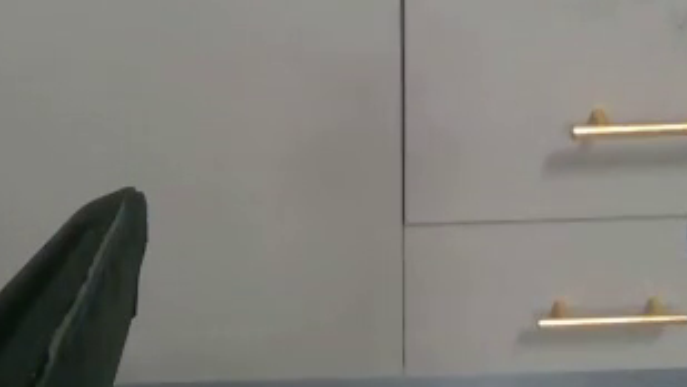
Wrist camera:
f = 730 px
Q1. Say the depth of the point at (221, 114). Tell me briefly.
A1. The point at (221, 114) sits about 564 millimeters away.

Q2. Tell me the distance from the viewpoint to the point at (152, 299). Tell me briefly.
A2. Its depth is about 696 millimeters.

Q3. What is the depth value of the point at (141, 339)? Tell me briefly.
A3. Approximately 732 millimeters.

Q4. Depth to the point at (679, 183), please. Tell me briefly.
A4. The depth is 594 millimeters.

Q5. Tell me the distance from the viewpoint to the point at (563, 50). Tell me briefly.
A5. 522 millimeters, roughly.

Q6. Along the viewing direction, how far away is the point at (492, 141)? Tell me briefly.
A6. It's about 569 millimeters away.

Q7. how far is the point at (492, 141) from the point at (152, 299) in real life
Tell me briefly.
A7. ~354 millimeters

